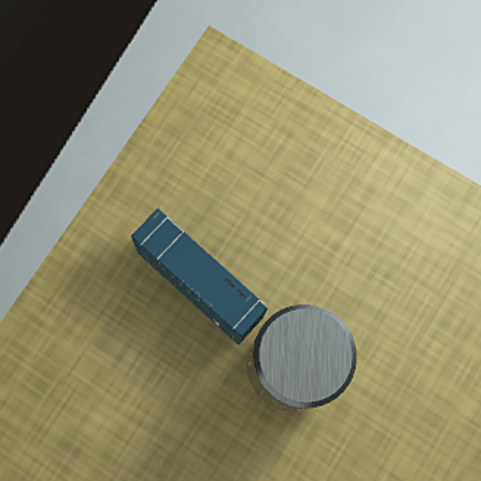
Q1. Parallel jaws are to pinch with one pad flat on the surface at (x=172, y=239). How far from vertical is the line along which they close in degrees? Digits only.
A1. 0

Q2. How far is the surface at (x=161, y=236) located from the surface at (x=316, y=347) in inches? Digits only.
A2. 6

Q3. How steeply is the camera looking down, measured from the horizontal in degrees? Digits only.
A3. 76

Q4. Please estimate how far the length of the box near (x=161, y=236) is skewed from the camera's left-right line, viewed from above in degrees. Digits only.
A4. 42

